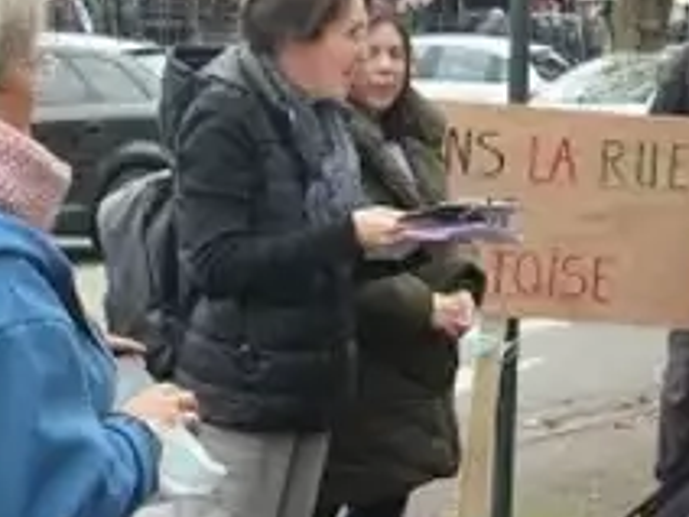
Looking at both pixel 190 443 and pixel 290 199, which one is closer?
pixel 190 443

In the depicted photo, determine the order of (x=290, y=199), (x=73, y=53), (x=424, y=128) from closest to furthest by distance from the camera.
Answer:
(x=290, y=199)
(x=424, y=128)
(x=73, y=53)

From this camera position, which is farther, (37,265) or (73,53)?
(73,53)

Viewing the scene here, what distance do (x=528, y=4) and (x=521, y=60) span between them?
0.19 m

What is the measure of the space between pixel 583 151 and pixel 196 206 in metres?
1.73

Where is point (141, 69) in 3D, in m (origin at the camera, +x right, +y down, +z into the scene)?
(-1.46, -1.36, 12.61)

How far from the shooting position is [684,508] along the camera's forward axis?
3.26 metres

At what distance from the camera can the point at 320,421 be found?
341cm

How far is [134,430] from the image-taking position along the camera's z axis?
87.1 inches

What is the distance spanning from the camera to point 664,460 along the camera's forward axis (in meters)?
5.48

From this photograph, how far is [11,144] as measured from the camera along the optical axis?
2118 millimetres

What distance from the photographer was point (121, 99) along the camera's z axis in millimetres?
12261

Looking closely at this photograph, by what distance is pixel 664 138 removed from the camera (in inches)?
185

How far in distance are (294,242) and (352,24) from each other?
47 cm

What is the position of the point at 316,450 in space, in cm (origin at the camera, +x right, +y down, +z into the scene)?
(-5, 38, 349)

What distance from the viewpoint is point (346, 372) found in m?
3.42

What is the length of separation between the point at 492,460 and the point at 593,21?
28713mm

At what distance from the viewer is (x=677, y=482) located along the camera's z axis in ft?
10.9

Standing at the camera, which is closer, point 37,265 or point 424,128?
point 37,265

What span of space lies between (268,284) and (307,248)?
0.34ft

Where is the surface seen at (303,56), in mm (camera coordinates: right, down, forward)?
(-78, -387, 3341)

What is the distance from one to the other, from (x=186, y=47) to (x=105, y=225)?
0.41m

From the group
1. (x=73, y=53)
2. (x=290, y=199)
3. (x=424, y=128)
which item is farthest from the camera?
(x=73, y=53)
